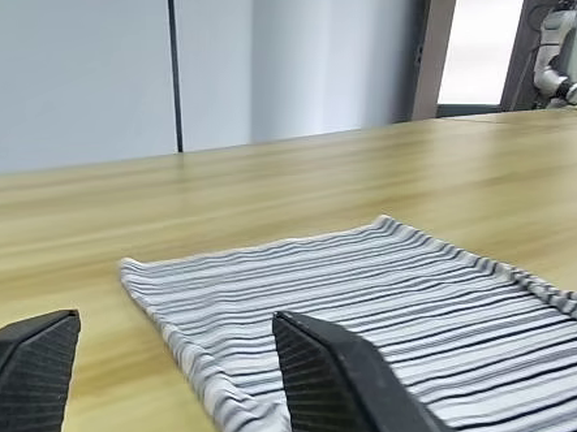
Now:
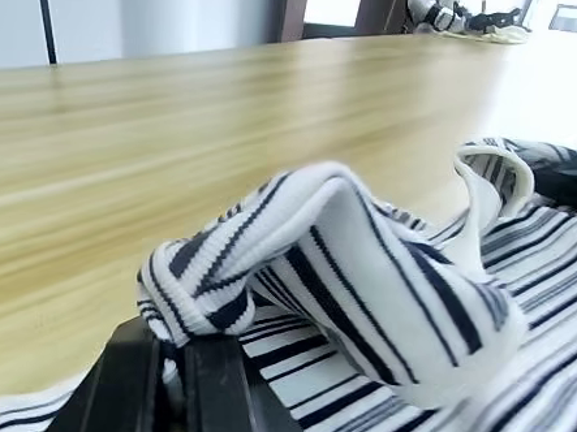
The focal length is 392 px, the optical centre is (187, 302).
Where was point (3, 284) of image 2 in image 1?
[112, 261]
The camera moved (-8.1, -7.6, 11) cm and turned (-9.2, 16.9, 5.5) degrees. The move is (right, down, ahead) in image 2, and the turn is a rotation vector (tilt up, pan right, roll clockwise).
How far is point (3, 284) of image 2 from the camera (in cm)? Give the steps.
In image 1: (112, 261)
Lens distortion: small
Corrected for the turn = (112, 261) rotated by (9.2, -16.9, -5.5) degrees = (-31, 202)
Disparity in y = 202 − 284 = -82 px
Pixels from centre = 202 − 302 = -100 px
Depth = (focal length × move down − pixels from centre × move ahead) / disparity = (392 × (-7.6) − (-100) × 11) / (-82) = (-2979.2 − (-1100)) / (-82) = -1879.2 / (-82) = 22.9 cm
